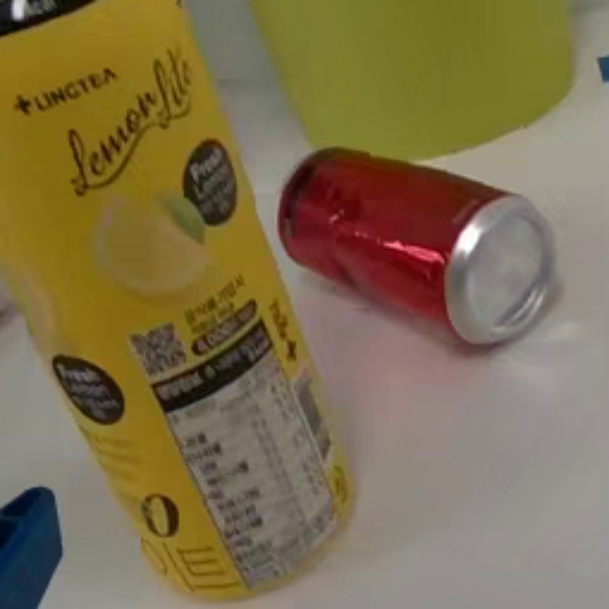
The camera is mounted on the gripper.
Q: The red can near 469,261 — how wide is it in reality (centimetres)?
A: 5.1 cm
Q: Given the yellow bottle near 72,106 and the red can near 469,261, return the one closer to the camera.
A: the yellow bottle
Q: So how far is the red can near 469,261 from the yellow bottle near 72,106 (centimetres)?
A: 15.3 cm
